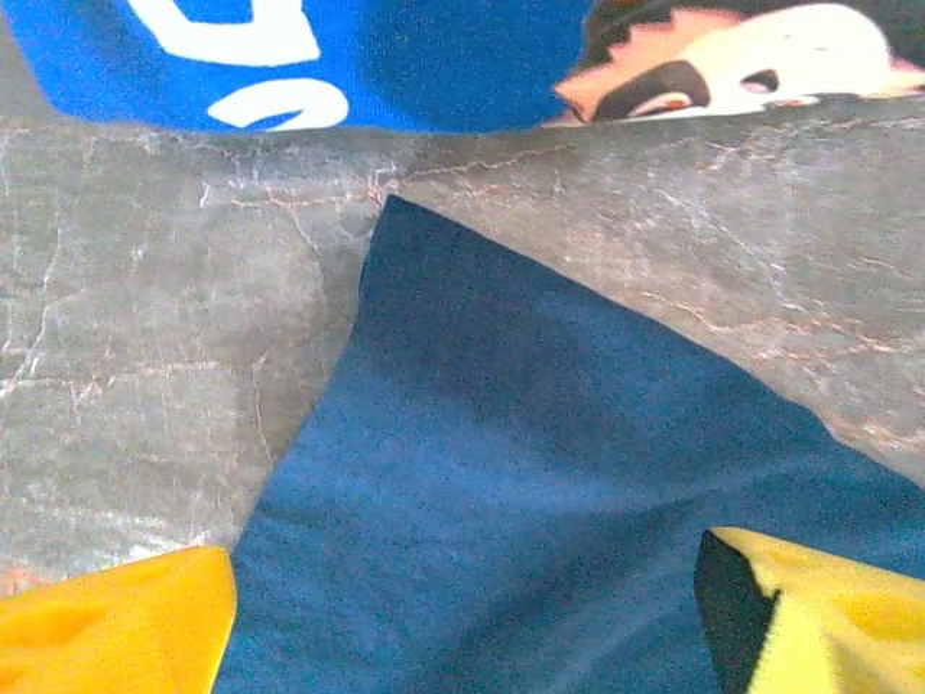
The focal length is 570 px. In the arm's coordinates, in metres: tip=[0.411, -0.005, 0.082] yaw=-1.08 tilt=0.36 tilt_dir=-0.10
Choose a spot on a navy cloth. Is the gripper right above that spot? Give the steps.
Navy cloth: at (509, 470)
Where the gripper would land: (414, 436)
Gap right in the picture ~ 0.028 m
Gap up in the picture ~ -0.011 m
Picture right, in the arm's axes = (cos(yaw), sin(yaw)) = (cos(-1.08), sin(-1.08)) = (0.471, -0.882)
Picture up, in the arm's axes = (-sin(yaw), cos(yaw)) = (0.882, 0.471)
Move = gap right * picture right + gap up * picture up = 0.028 * (0.471, -0.882) + (-0.011) * (0.882, 0.471) = (0.003, -0.030) m
Goal = tip + move = (0.411, -0.005) + (0.003, -0.030) = (0.414, -0.035) m
Distance to move = sqrt(0.003**2 + (-0.030)**2) = 0.030 m
Lined up (within 0.02 m)? 0.030 >= 0.02, so no
